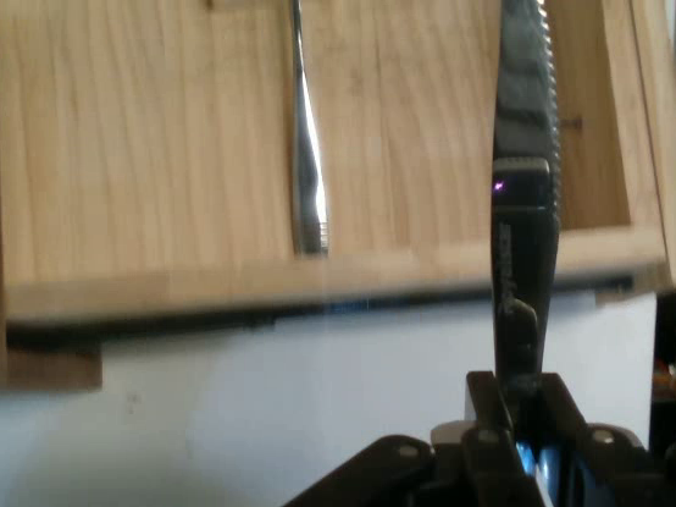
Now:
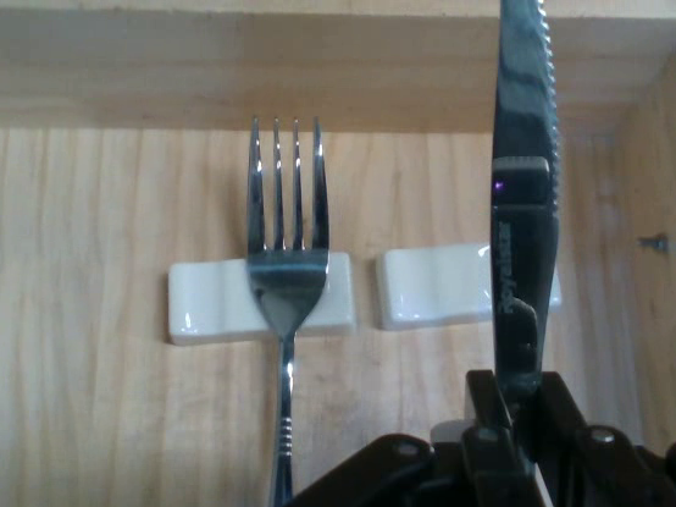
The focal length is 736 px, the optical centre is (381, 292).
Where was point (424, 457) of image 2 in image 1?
on the gripper
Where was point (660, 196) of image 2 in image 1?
out of view
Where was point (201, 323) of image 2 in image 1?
out of view
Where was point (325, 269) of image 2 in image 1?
out of view
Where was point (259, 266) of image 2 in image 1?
out of view
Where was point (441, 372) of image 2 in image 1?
[404, 22]
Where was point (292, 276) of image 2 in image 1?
out of view
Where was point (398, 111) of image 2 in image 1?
out of view
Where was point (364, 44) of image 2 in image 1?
out of view
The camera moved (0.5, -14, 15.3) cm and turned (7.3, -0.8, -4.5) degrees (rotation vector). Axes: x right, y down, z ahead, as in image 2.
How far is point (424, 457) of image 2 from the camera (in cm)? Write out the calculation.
In image 1: it moves with the camera, so can't triangulate
Estimated depth ≈ 13.4 cm
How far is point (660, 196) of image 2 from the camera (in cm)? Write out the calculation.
In image 1: out of view, so can't triangulate
Estimated depth ≈ 30.6 cm
